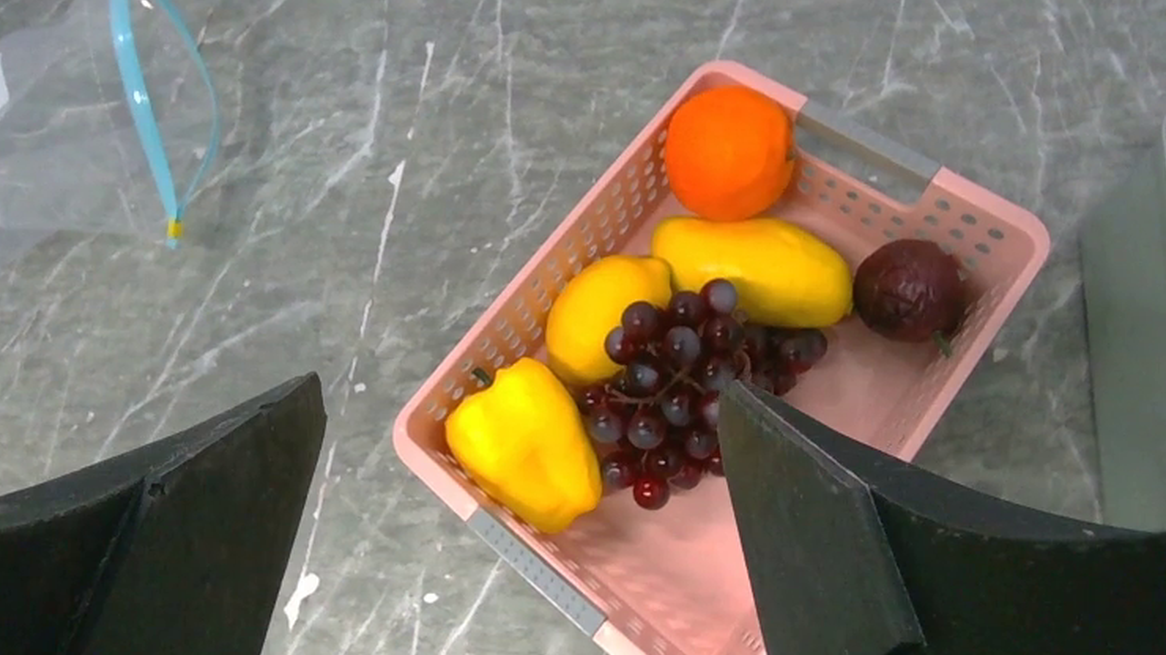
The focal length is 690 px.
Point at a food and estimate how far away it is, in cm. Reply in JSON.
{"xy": [517, 441], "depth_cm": 35.8}
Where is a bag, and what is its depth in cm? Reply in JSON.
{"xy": [68, 145], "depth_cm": 49.5}
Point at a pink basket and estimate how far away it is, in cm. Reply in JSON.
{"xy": [643, 575], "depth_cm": 38.7}
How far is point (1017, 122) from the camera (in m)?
0.45
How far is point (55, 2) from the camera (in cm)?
65.4
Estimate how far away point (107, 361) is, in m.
0.50
